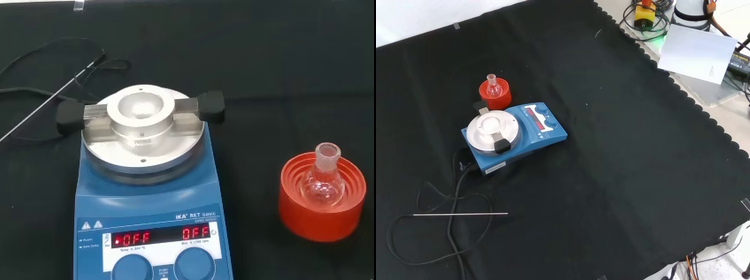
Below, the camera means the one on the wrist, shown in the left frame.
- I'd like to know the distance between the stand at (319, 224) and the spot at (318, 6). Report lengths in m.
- Roughly 0.552 m.
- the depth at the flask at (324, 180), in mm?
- It's 596 mm away.
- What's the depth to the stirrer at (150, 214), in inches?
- Roughly 22.7 in.
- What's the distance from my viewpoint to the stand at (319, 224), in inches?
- About 23.3 in.
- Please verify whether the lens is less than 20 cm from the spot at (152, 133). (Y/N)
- N
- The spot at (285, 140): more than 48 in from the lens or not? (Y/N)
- N
